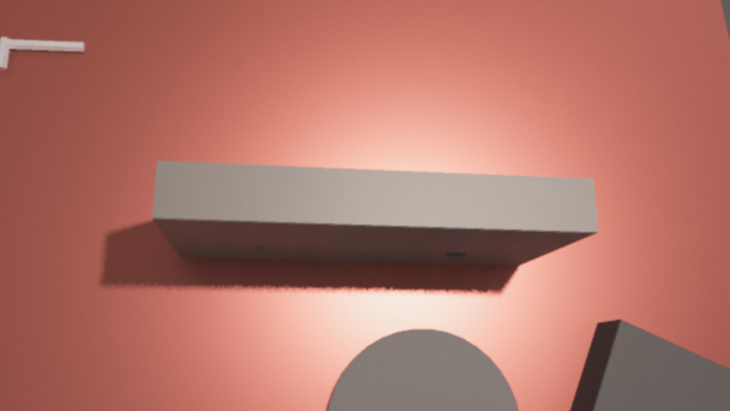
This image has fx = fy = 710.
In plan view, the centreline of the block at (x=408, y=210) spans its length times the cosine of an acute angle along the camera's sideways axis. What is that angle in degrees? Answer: 0°
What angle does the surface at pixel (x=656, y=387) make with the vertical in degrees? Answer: 90°
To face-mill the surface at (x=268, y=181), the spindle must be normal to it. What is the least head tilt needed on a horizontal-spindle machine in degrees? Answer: 90°
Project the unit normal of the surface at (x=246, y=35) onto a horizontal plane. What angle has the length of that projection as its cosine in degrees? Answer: 90°
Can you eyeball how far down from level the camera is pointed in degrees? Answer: 75°
